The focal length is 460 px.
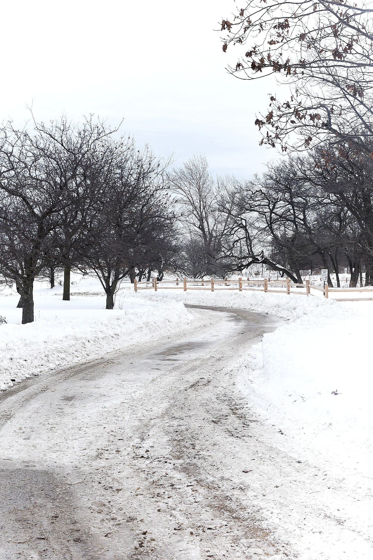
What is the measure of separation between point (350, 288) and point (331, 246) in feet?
18.5

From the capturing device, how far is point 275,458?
5065mm

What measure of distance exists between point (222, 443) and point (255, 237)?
3621 cm

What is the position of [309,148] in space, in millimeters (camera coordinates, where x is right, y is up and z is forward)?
(2050, 2180, 7595)

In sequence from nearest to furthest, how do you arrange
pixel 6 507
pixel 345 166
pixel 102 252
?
pixel 6 507
pixel 102 252
pixel 345 166

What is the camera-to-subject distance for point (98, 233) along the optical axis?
15411 millimetres

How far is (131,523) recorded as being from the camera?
372cm

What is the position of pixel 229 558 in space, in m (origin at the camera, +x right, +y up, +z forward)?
(0.31, -1.97, 3.23)

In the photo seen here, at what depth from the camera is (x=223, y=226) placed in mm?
50358

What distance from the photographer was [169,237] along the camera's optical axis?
30492 mm

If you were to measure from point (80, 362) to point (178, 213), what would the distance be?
2458 centimetres

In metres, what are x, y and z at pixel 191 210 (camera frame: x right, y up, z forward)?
(0.52, 7.51, 49.36)

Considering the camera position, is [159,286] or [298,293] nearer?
[298,293]

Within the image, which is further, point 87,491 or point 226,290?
point 226,290

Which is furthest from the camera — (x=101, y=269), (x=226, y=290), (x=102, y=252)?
(x=226, y=290)

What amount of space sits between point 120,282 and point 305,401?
17423mm

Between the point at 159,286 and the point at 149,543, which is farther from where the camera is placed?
the point at 159,286

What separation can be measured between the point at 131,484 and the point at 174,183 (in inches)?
1803

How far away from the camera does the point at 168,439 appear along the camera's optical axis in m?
5.71

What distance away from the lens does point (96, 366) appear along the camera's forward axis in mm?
10449

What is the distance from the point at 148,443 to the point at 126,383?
3.25 metres

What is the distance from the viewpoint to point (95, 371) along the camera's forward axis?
9.96 meters

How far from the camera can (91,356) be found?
11.8m
